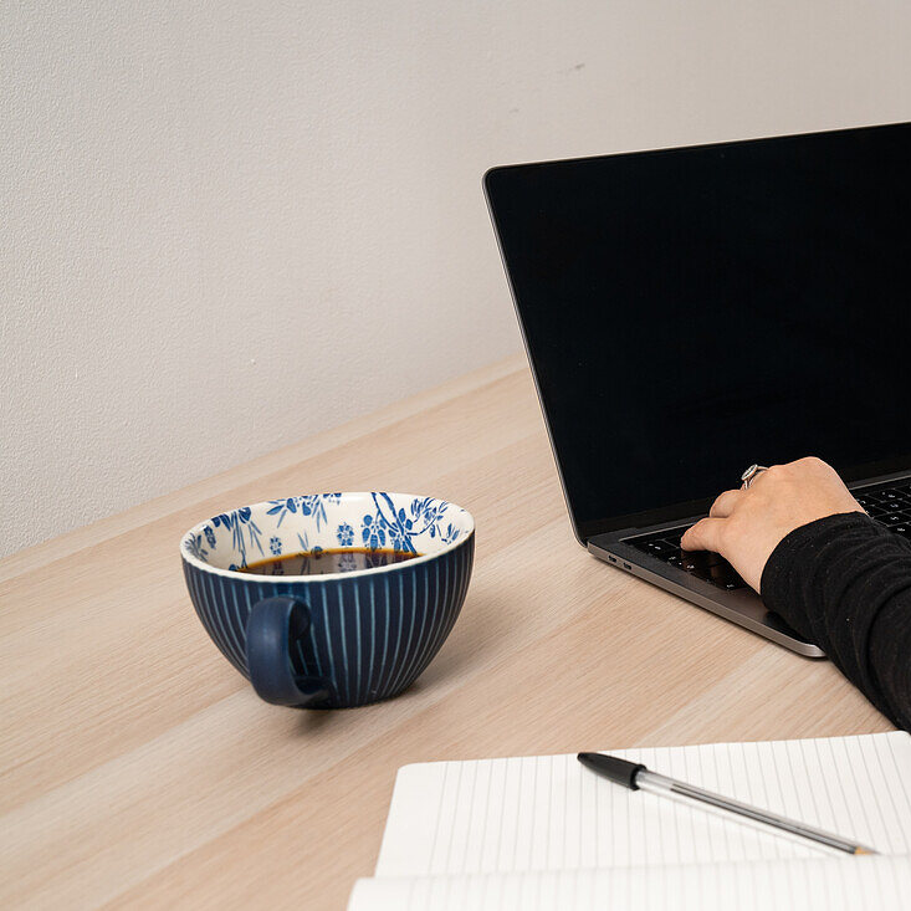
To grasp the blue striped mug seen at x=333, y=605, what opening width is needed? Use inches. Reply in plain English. The blue striped mug seen at x=333, y=605 is roughly 4.6in across.
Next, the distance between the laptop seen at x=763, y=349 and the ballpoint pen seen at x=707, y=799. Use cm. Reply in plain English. Going straight from the laptop seen at x=763, y=349 to the ballpoint pen seen at x=707, y=799 covers 39.2cm.
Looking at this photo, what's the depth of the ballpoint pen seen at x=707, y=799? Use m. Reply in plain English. From the viewpoint of this photo, the ballpoint pen seen at x=707, y=799 is 0.755m away.
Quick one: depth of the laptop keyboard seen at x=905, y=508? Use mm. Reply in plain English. In camera coordinates, the laptop keyboard seen at x=905, y=508 has a depth of 1032mm.
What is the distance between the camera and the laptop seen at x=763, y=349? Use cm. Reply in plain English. Seen from the camera, the laptop seen at x=763, y=349 lies at a depth of 109.7cm.
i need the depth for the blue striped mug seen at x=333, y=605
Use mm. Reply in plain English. The estimated depth of the blue striped mug seen at x=333, y=605 from the camera is 813mm.
